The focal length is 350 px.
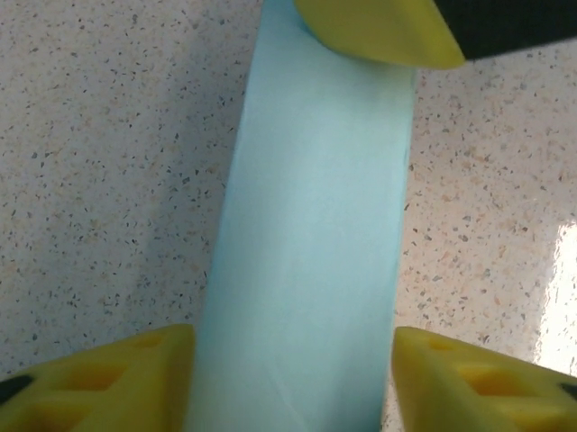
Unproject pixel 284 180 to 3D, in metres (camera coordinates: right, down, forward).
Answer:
(-0.001, -0.008, 0.076)

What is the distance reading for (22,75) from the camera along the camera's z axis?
0.767ft

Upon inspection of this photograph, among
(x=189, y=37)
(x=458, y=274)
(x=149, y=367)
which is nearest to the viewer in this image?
(x=149, y=367)

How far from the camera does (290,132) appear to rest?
0.078 metres

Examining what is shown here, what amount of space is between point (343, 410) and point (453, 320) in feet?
0.375

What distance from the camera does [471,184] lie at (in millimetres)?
171

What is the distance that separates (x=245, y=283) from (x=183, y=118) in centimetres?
16.0

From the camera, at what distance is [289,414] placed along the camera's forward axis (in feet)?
0.220

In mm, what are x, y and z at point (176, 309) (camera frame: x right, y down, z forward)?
(-59, 49, 184)

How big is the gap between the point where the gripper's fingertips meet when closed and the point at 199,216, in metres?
0.116

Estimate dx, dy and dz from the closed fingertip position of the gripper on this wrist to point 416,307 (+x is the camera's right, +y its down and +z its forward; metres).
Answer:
(0.059, 0.009, 0.071)

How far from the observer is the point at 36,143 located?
0.724 ft

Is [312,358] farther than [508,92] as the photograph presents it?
No

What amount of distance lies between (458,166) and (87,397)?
174mm

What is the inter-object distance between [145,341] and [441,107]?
0.569 feet

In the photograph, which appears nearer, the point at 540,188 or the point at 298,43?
the point at 298,43

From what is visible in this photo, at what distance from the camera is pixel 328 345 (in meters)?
0.069

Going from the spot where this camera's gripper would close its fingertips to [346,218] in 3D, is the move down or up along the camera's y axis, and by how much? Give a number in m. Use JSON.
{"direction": "up", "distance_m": 0.034}

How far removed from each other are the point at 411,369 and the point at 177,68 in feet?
0.680

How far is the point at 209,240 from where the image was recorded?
7.41 inches

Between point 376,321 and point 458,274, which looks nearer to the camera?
point 376,321

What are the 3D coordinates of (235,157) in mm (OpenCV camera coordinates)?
(-12, -13, 81)

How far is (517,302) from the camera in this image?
0.157 meters

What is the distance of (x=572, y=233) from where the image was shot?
0.159 m

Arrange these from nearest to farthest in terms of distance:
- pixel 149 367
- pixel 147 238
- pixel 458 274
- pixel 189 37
pixel 149 367
pixel 458 274
pixel 147 238
pixel 189 37

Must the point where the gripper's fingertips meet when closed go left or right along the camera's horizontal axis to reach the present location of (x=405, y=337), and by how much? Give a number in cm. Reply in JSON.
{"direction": "right", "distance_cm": 2.7}

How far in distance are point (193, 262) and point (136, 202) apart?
5.0 centimetres
